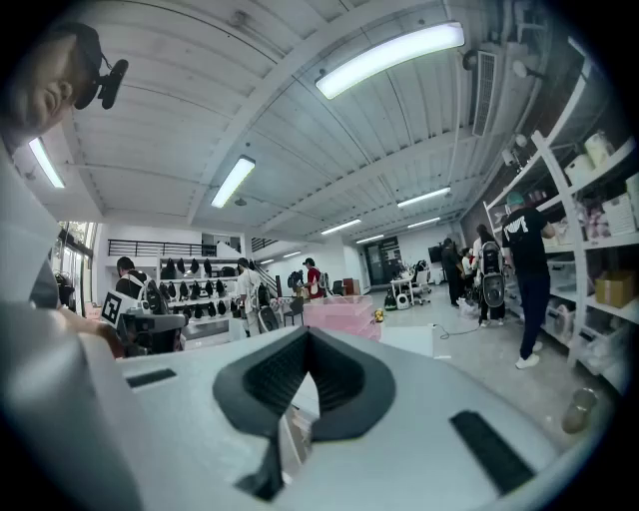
From where the picture was taken, pixel (245,194) is about 2.7 m away.
Comparing pixel (402,141) and pixel (412,324), the smaller distance from the camera belongs to pixel (402,141).
Along the camera's viewing axis, pixel (371,204) is 3.9 m out.
The range from the camera to pixel (347,182) is 2.6 m.
The estimated distance from pixel (412,324) to pixel (195,265) is 4.5 m.
Pixel (195,265) is at a depth of 2.5 m.
